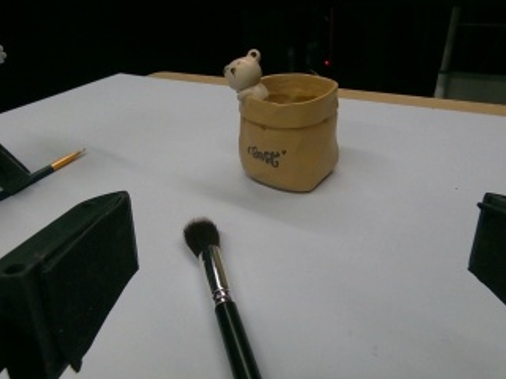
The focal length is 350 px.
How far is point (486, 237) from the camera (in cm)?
8.2
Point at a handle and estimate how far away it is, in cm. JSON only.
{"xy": [241, 354], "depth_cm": 15.6}
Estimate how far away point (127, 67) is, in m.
1.494
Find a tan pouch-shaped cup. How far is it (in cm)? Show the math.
Pixel: (290, 152)
Edges: (241, 132), (334, 132)
Span in pixels = 334 − 241 = 93 px
True span ≈ 7.4 cm
Distance = focal length × true span / span in pixels = 350 × 7.4 / 93 = 27.8 cm
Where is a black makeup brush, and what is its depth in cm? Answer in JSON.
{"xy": [201, 232], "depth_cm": 22.4}
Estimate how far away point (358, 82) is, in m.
1.870
